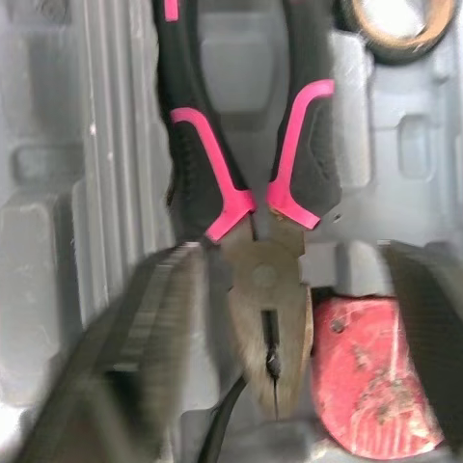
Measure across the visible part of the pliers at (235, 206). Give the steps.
Physical span ≈ 5.0 cm
Edges: (174, 211), (340, 199)
Apparent span = √((340 − 174)² + (211 − 199)²) = 166 px
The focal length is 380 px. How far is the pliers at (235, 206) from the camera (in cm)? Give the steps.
Distance = focal length × physical span / apparent span = 380 × 5.0 / 166 = 11.4 cm
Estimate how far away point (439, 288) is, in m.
0.070
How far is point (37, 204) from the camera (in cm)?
11.4
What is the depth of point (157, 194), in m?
0.111
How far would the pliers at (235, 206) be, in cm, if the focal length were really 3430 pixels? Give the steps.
Distance = focal length × physical span / apparent span = 3430 × 5.0 / 166 = 103.3 cm
